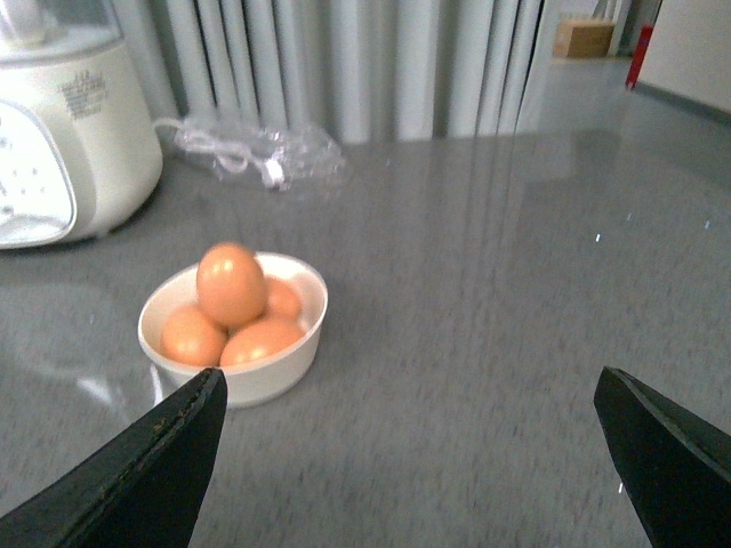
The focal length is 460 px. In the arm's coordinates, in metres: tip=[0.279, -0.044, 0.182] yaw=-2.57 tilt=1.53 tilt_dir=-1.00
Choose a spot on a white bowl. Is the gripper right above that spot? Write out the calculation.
White bowl: pixel (246, 384)
Going straight down, the gripper lands: below the image
Gap right in the image ≈ -0.082 m
Gap up in the image ≈ 0.115 m
Image right, in the arm's axes = (cos(yaw), sin(yaw)) = (cos(-2.57), sin(-2.57)) = (-0.841, -0.541)
Image up, in the arm's axes = (-sin(yaw), cos(yaw)) = (0.541, -0.841)
Move = gap right * image right + gap up * image up = -0.082 * (-0.841, -0.541) + 0.115 * (0.541, -0.841) = (0.131, -0.052) m
New position = tip + move = (0.279, -0.044) + (0.131, -0.052) = (0.410, -0.096) m
Length of the move = sqrt(0.131^2 + (-0.052)^2) = 0.141 m
Lined up (within 0.02 m)? 0.141 >= 0.02, so no
